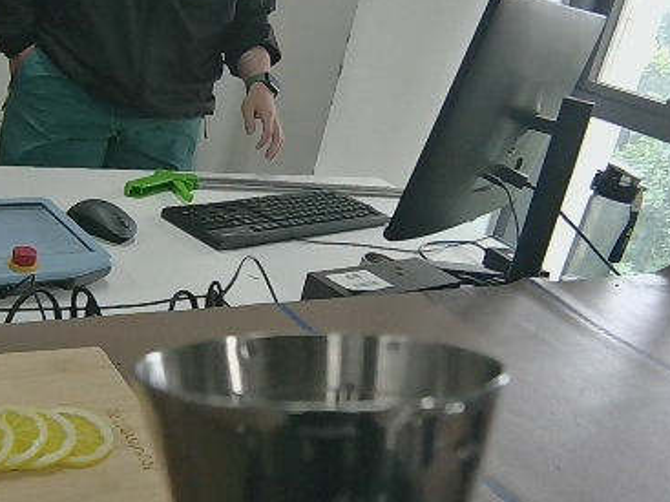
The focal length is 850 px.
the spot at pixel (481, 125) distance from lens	42.5 in
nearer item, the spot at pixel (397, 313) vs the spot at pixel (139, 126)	the spot at pixel (397, 313)
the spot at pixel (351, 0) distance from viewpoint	94.5 in
